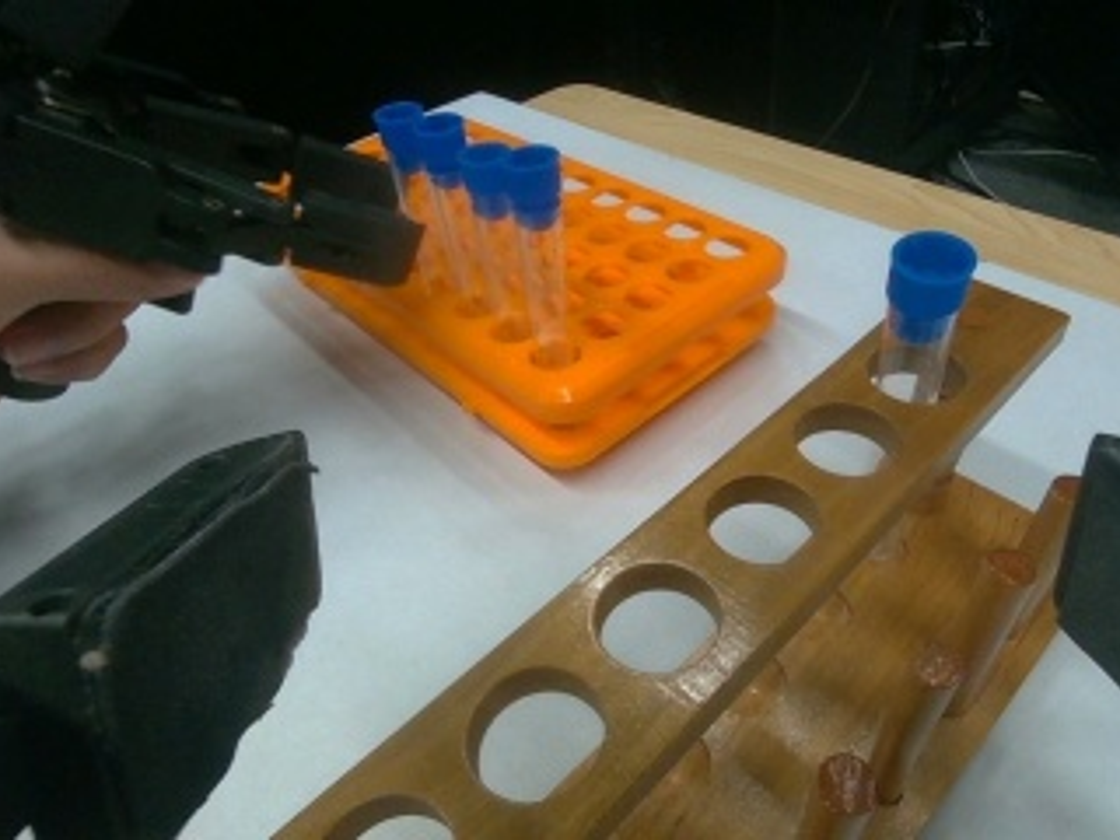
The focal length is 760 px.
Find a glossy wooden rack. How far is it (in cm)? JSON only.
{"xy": [803, 736], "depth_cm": 18.9}
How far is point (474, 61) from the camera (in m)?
1.343
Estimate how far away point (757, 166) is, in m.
0.500
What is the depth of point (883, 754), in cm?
16.2
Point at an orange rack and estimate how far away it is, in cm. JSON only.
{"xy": [673, 271], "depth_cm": 29.5}
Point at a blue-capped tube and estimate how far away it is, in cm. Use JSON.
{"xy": [533, 166], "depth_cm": 20.4}
